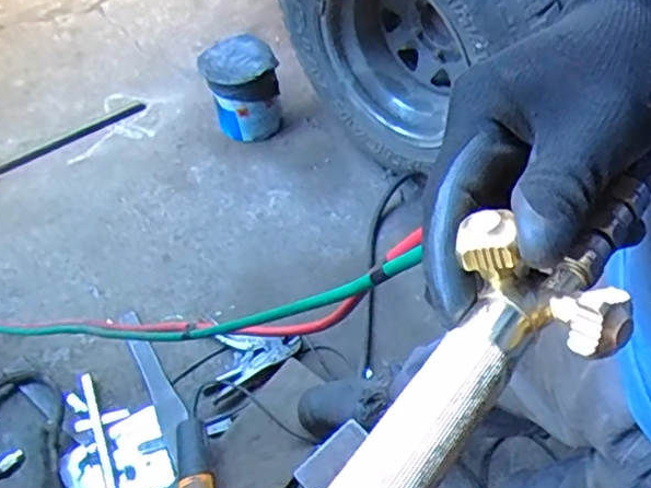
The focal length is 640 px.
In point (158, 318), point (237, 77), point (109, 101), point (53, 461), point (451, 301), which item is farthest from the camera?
point (109, 101)

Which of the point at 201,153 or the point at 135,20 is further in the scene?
the point at 135,20

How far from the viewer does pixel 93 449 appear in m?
1.250

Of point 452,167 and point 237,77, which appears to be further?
point 237,77

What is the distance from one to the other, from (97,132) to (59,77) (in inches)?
9.07

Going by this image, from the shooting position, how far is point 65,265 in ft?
4.763

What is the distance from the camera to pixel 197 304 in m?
1.407

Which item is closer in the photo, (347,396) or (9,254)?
(347,396)

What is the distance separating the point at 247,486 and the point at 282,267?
1.581 ft

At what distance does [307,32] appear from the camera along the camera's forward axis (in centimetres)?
149.7

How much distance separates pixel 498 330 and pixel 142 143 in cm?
154.8

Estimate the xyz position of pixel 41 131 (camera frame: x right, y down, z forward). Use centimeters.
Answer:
(-70.5, -28.0, 164.6)

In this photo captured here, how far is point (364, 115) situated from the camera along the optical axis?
156.1 cm

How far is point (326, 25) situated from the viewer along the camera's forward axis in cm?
145.5

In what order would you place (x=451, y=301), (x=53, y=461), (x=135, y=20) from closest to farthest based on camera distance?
1. (x=451, y=301)
2. (x=53, y=461)
3. (x=135, y=20)

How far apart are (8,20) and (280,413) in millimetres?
1346

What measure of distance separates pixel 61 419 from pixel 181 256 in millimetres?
410

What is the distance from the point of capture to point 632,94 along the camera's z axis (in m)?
0.236

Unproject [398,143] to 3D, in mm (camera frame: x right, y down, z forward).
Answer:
(179, -243, 1531)

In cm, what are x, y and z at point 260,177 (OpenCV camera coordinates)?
(-16.1, -16.7, 162.3)

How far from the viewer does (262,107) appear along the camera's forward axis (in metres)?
1.654

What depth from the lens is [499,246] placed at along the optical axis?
0.224 meters

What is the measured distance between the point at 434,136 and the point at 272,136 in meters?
0.488
